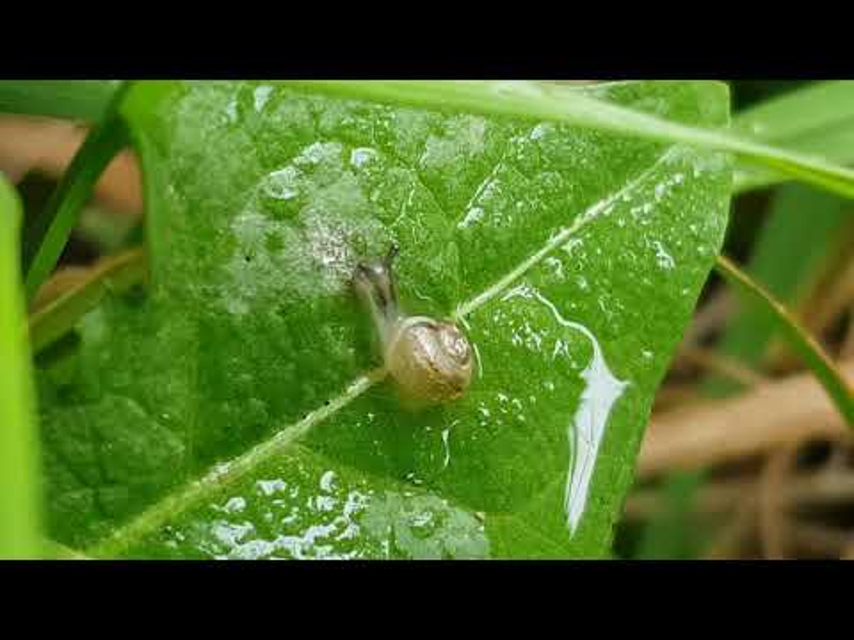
Between the blade of grass near <72, 196> and the green leaf near <296, 338>, what's the distance?

0.016 metres.

How far is the blade of grass near <72, 196> from me, looking through this camera?

0.106 metres.

